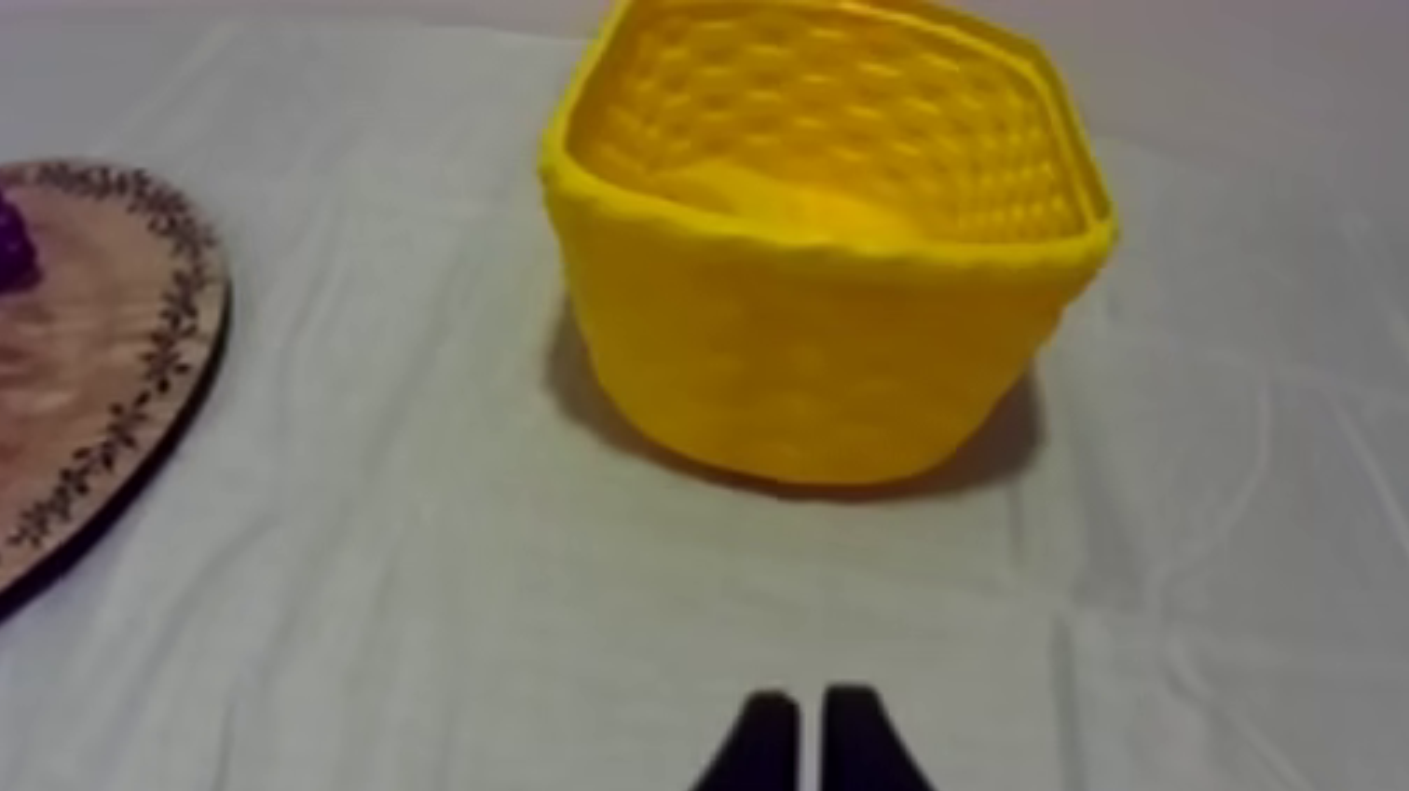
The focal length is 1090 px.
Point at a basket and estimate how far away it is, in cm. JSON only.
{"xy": [820, 336], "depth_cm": 30.5}
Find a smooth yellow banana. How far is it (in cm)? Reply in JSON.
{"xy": [764, 188], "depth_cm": 47.9}
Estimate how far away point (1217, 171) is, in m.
0.626
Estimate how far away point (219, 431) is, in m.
0.330
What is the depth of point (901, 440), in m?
0.352
